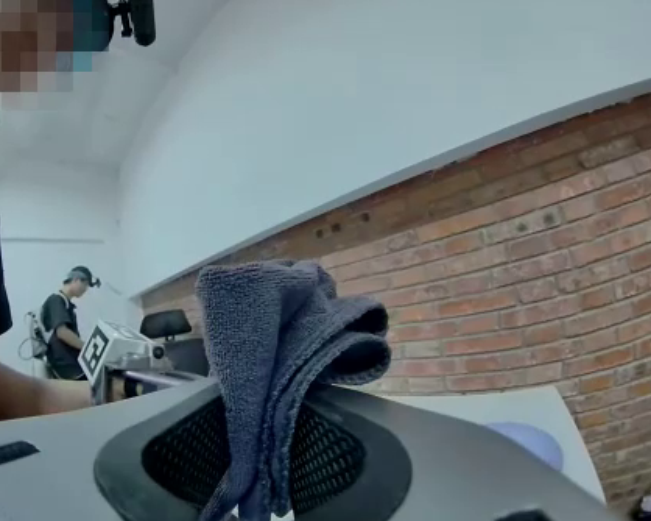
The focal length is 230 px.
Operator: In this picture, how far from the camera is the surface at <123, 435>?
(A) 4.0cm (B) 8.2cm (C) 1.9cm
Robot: (A) 4.0cm
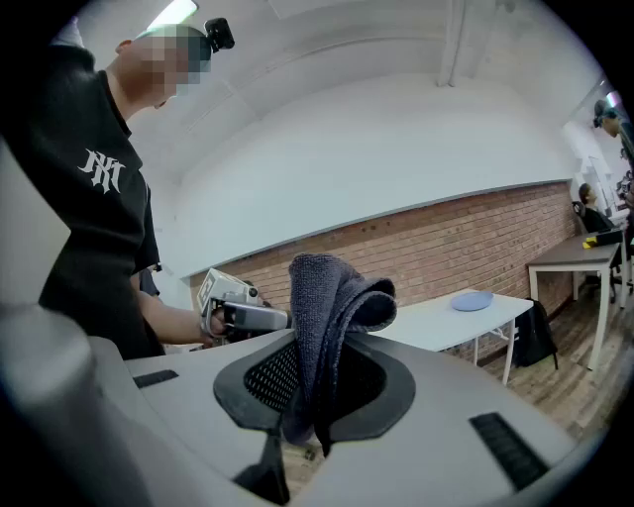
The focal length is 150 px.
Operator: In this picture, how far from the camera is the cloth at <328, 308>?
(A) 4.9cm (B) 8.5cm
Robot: (B) 8.5cm
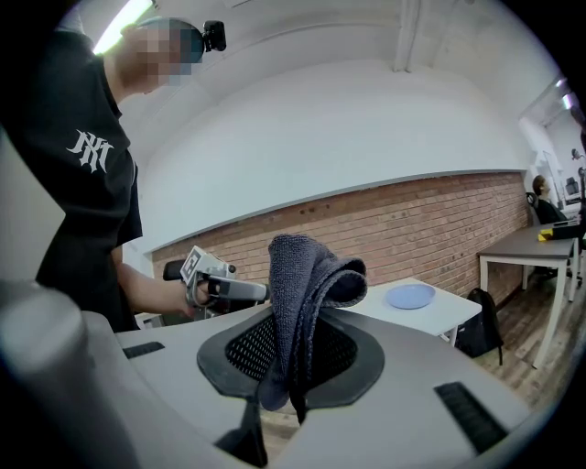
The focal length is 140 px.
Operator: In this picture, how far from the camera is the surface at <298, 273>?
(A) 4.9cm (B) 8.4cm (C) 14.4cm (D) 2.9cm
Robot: (B) 8.4cm
